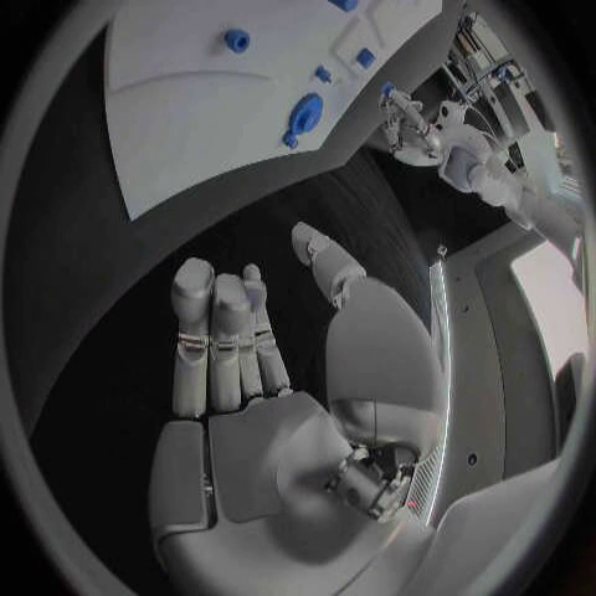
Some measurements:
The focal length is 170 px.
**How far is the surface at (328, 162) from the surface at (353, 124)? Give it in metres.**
Straight line: 0.150 m.

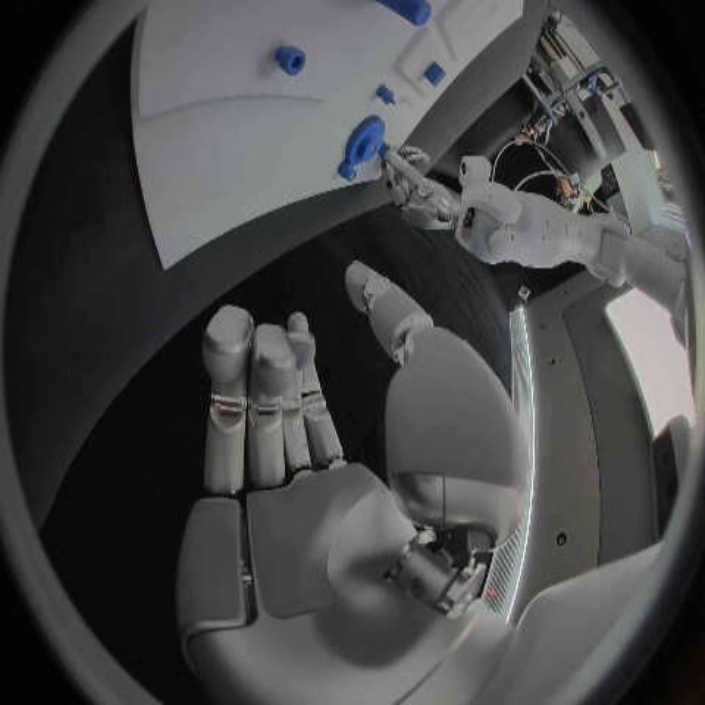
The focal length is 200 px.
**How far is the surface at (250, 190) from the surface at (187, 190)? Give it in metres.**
Straight line: 0.064 m.

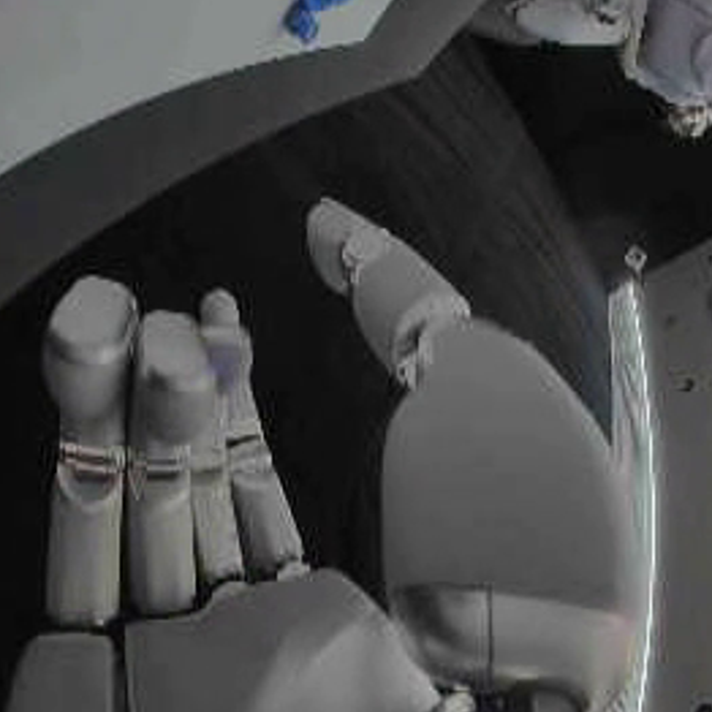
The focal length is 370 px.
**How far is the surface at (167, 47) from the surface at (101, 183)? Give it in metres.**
Straight line: 0.102 m.

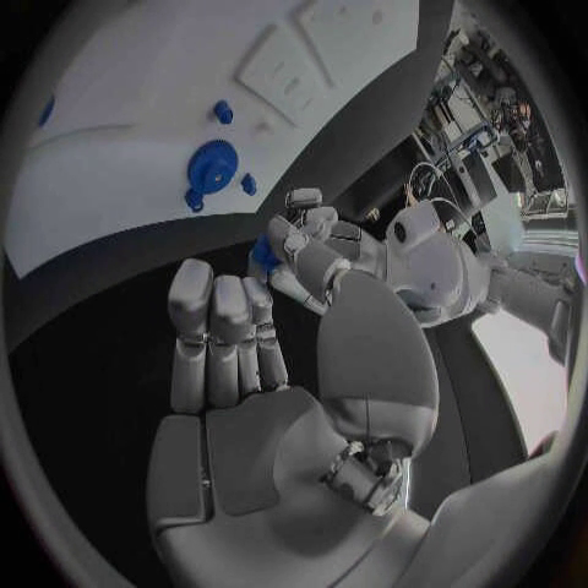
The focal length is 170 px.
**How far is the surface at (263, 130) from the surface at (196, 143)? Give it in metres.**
Straight line: 0.083 m.

